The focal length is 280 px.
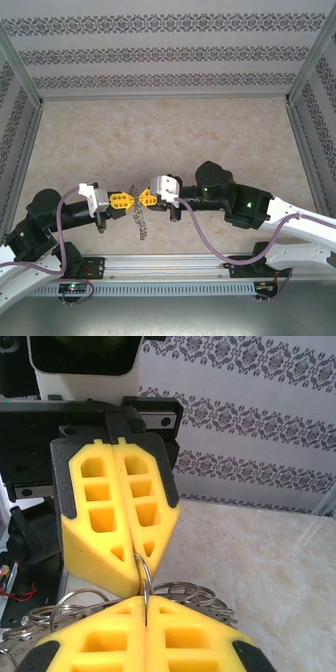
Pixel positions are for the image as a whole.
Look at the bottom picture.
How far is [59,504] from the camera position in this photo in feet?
0.34

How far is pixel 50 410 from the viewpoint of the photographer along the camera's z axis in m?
0.12

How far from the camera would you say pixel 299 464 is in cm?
77.3

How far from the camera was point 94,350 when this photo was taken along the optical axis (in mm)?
114

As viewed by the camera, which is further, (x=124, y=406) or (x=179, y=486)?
(x=179, y=486)

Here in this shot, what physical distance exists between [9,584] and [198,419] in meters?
0.51

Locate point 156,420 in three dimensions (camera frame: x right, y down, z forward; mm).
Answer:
(-7, -48, 159)

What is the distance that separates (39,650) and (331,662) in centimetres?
55.4

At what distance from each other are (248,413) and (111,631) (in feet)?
2.19

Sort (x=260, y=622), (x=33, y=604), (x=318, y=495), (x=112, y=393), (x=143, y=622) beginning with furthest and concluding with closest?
1. (x=318, y=495)
2. (x=260, y=622)
3. (x=33, y=604)
4. (x=112, y=393)
5. (x=143, y=622)

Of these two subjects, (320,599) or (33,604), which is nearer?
(33,604)

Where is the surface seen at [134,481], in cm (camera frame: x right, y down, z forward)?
(-1.4, -0.9, 11.7)

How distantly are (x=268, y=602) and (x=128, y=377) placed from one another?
50.8cm

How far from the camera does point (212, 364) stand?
22.61 inches

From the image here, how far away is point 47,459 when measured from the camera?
138mm

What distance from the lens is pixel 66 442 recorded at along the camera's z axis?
4.56 inches

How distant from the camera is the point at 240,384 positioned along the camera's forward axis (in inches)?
24.00
